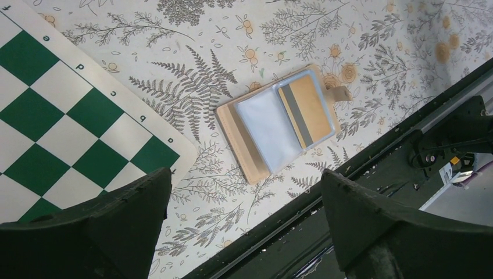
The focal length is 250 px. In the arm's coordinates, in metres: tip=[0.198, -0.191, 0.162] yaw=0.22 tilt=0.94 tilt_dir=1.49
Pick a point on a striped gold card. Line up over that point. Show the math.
Striped gold card: at (298, 94)
Where the gripper would land: (197, 159)
Error right in the image ≈ 0.128 m
Error up in the image ≈ 0.081 m
Image right, in the arm's axes = (cos(yaw), sin(yaw)) = (cos(0.22), sin(0.22)) = (0.976, 0.218)
Image up, in the arm's axes = (-sin(yaw), cos(yaw)) = (-0.218, 0.976)
Move = error right × image right + error up × image up = 0.128 × (0.976, 0.218) + 0.081 × (-0.218, 0.976) = (0.107, 0.107) m
Target = tip + move = (0.198, -0.191) + (0.107, 0.107) = (0.305, -0.084) m
Length of the move = √(0.107² + 0.107²) = 0.151 m
Lined up before moving (within 0.02 m)? 0.151 ≥ 0.02, so no
